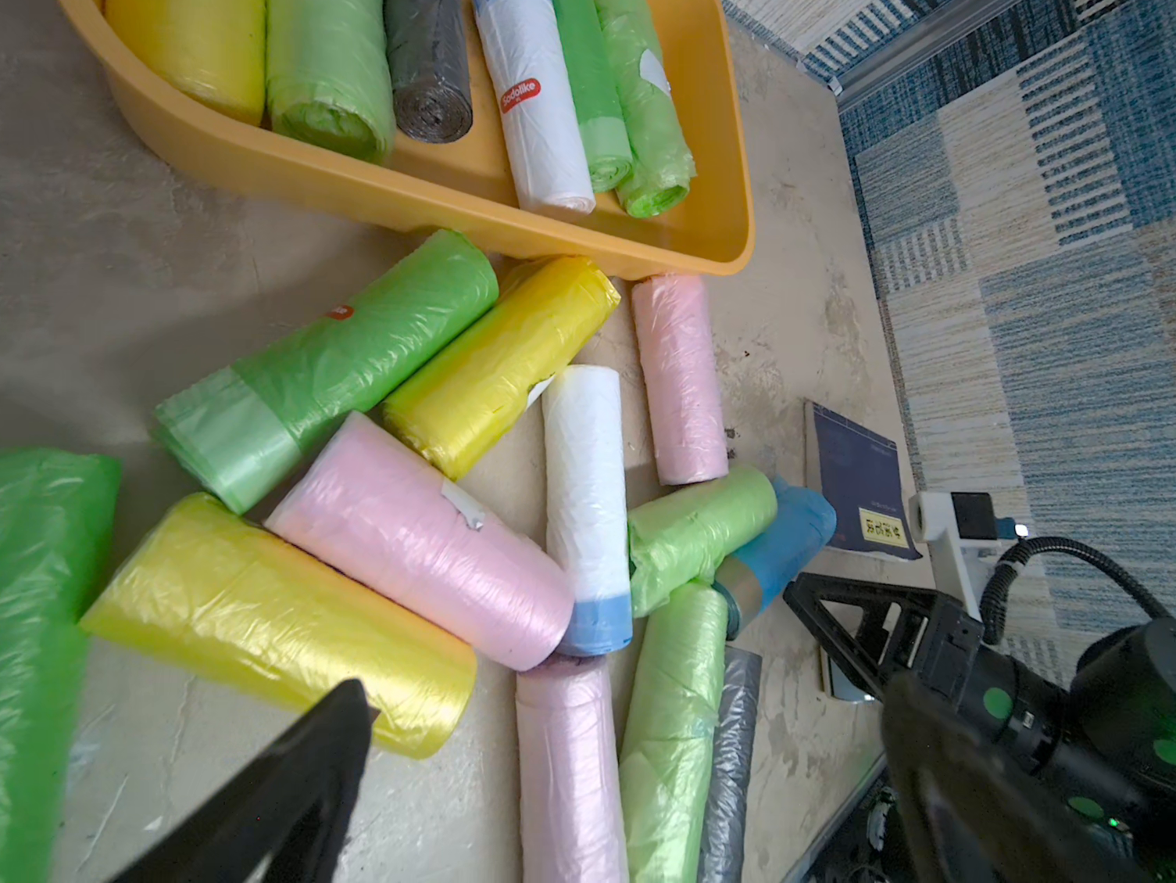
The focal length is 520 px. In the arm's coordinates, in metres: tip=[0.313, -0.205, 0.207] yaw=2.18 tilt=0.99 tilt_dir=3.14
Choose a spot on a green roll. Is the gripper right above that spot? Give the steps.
Green roll: at (344, 358)
Where the gripper would land: (380, 628)
Gap right in the image ≈ -0.027 m
Gap up in the image ≈ 0.097 m
Image right, in the arm's axes = (cos(yaw), sin(yaw)) = (cos(2.18), sin(2.18)) = (-0.572, 0.820)
Image up, in the arm's axes = (-sin(yaw), cos(yaw)) = (-0.820, -0.572)
Move = gap right * image right + gap up * image up = -0.027 * (-0.572, 0.820) + 0.097 * (-0.820, -0.572) = (-0.064, -0.078) m
Target = tip + move = (0.313, -0.205) + (-0.064, -0.078) = (0.249, -0.283) m
Length of the move = sqrt((-0.064)^2 + (-0.078)^2) = 0.101 m
Lined up (within 0.02 m)? 0.101 >= 0.02, so no
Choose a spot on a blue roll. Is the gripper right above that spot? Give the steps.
Blue roll: at (788, 531)
Where the gripper would land: (380, 628)
Gap right in the image ≈ 0.282 m
Gap up in the image ≈ 0.043 m
Image right, in the arm's axes = (cos(yaw), sin(yaw)) = (cos(2.18), sin(2.18)) = (-0.572, 0.820)
Image up, in the arm's axes = (-sin(yaw), cos(yaw)) = (-0.820, -0.572)
Move = gap right * image right + gap up * image up = 0.282 * (-0.572, 0.820) + 0.043 * (-0.820, -0.572) = (-0.197, 0.207) m
Target = tip + move = (0.313, -0.205) + (-0.197, 0.207) = (0.116, 0.002) m
Length of the move = sqrt((-0.197)^2 + 0.207^2) = 0.286 m
Lined up (within 0.02 m)? 0.286 >= 0.02, so no
